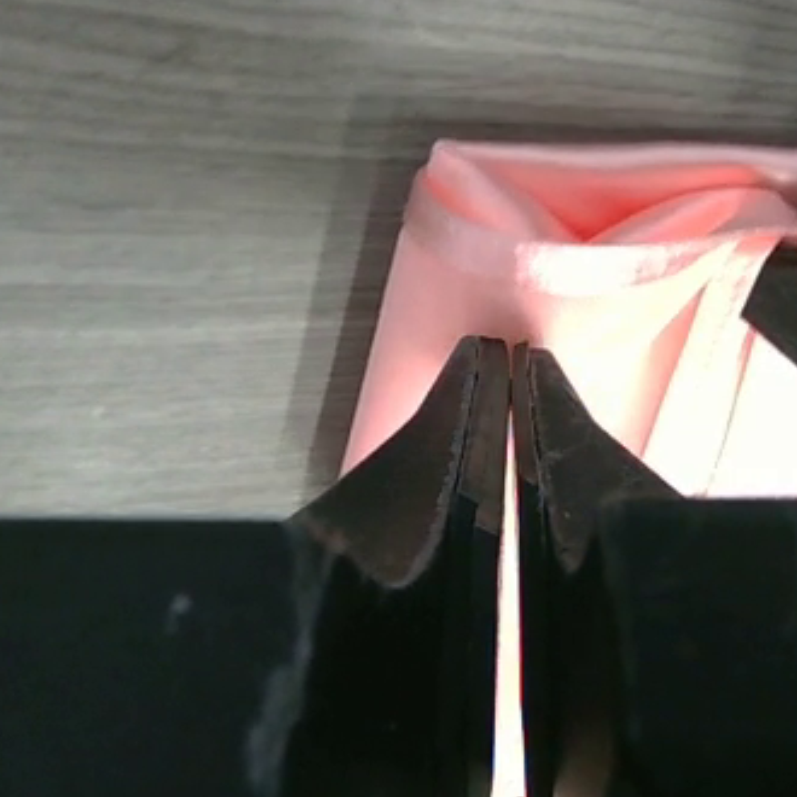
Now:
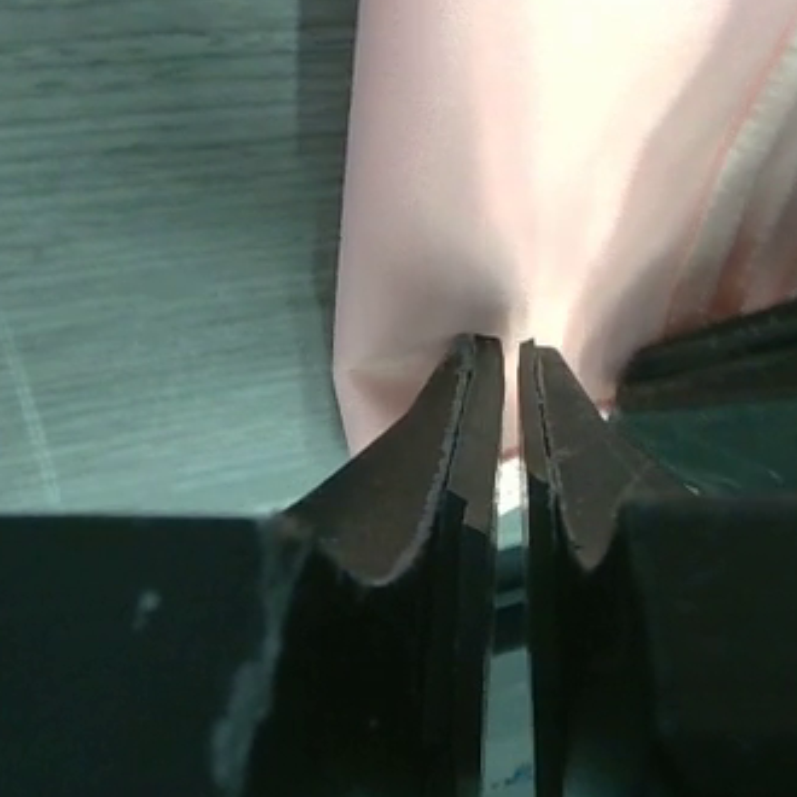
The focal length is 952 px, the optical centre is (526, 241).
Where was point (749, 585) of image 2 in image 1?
on the gripper
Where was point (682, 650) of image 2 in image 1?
on the gripper
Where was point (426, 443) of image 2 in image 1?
on the gripper
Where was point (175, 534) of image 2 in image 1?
on the gripper
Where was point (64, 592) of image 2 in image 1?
on the gripper
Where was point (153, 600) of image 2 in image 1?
on the gripper
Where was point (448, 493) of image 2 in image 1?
on the gripper
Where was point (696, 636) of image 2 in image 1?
on the gripper
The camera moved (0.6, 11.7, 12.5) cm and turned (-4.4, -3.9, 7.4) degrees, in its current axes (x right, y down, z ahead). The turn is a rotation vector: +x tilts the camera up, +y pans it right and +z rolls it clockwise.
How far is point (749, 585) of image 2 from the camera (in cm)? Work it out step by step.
Same point in image 1: it moves with the camera, so can't triangulate
Depth by eye ≈ 3.2 cm
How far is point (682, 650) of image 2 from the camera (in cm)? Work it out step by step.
Same point in image 1: it moves with the camera, so can't triangulate
Depth by eye ≈ 3.2 cm
